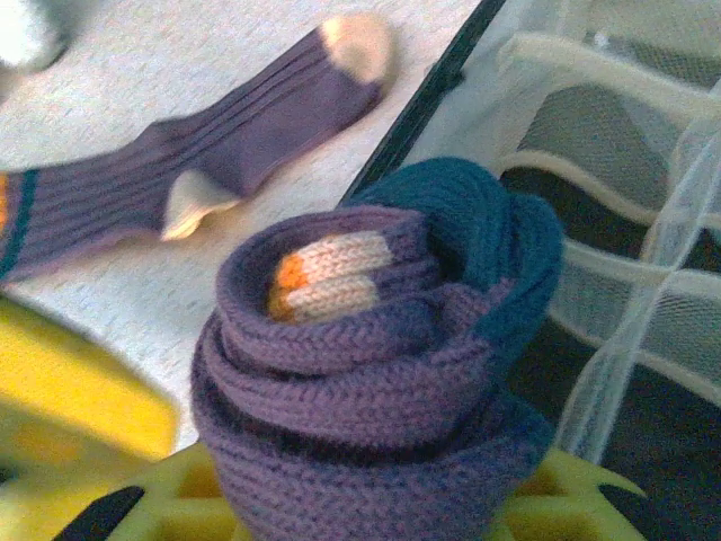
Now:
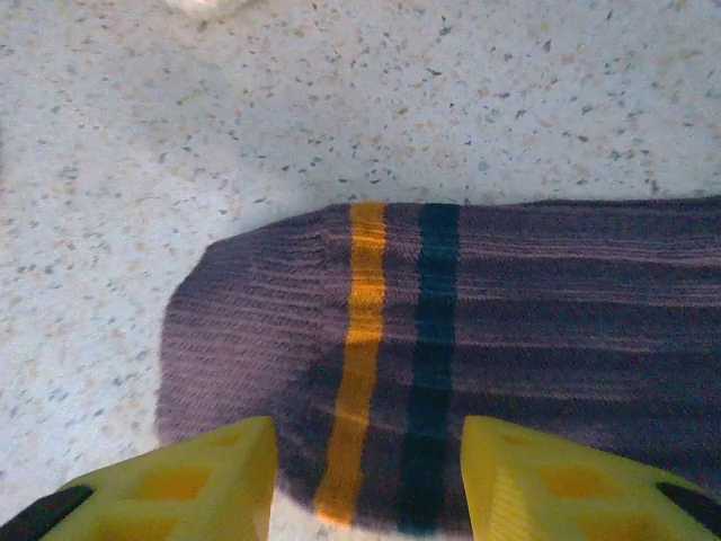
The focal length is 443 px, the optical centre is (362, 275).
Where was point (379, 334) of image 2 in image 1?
[3, 218]
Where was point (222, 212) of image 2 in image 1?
out of view
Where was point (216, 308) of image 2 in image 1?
out of view
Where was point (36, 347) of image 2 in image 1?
out of view
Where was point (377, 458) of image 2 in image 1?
out of view
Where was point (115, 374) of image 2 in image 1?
out of view
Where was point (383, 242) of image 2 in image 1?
[4, 182]
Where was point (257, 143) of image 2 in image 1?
out of view
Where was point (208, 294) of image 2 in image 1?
out of view
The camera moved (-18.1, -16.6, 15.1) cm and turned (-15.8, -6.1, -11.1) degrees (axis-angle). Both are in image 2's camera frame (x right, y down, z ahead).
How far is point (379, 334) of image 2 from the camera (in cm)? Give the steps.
In image 1: (3, 218)
Lens distortion: small
Corrected for the turn = (3, 218) rotated by (15.8, 6.1, 11.1) degrees = (75, 29)
Parallax in y = 29 - 334 = -305 px
Pixels from centre = 29 - 275 = -246 px
Depth = (focal length · move down - pixels from centre · move ahead) / parallax = (443 · (-16.6) - (-246) · 15.1) / (-305) = (-7353.8 - (-3714.6)) / (-305) = -3639.2 / (-305) = 11.9 cm
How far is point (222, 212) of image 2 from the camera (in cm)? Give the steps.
In image 1: out of view, so can't triangulate
Estimated depth ≈ 15.0 cm
